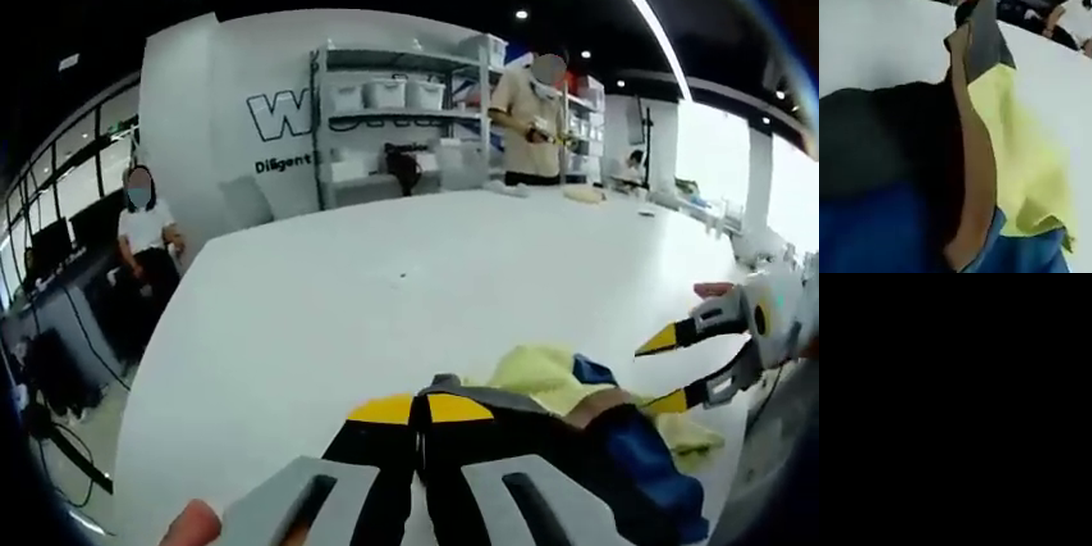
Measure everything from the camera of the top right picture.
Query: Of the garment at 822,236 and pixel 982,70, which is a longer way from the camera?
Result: pixel 982,70
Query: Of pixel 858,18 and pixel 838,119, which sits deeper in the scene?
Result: pixel 858,18
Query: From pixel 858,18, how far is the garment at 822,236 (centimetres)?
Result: 32.1
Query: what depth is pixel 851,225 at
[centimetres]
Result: 13.1
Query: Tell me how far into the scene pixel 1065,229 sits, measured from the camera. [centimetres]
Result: 17.6
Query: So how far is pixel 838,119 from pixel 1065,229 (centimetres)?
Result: 17.6
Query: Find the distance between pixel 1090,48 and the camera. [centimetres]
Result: 184.0
